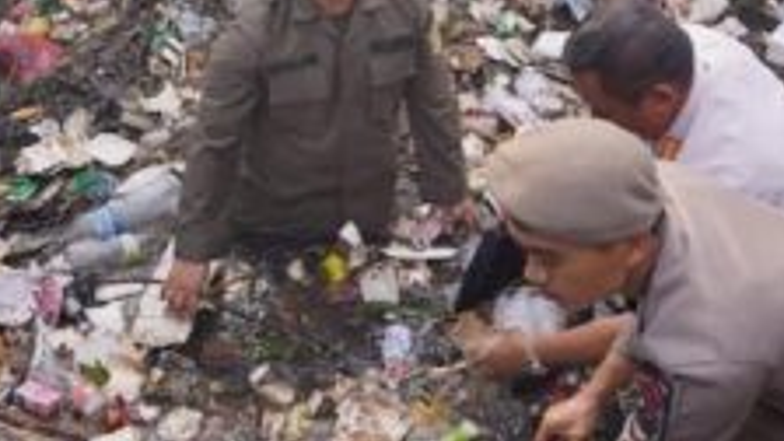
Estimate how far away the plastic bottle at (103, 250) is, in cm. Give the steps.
Edge pixels: (62, 258), (143, 247)
Real span ~ 28.4 cm
Span in pixels = sqrt((143 - 62)**2 + (258 - 247)**2) = 82 px
Focal length ~ 1330 px
Depth = focal length * real span / span in pixels = 1330 * 28.4 / 82 = 460.6 cm
